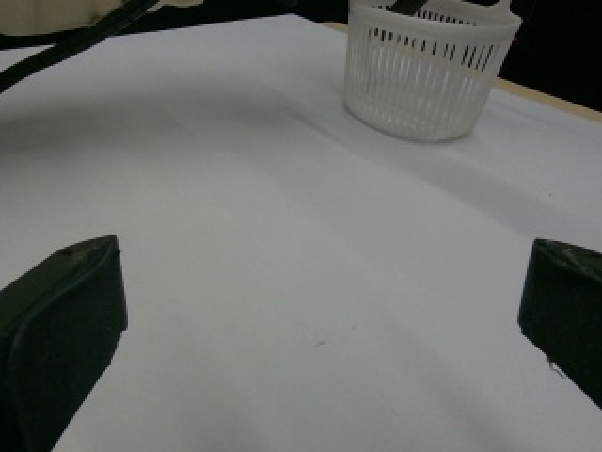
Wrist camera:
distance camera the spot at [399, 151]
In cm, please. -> ~33.8 cm
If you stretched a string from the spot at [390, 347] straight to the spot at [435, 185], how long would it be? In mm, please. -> ~150 mm
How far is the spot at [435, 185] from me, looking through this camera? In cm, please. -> ~30.1 cm
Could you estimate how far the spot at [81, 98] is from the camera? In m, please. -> ~0.392 m
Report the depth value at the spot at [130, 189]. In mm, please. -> ~280 mm
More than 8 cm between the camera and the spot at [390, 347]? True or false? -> true
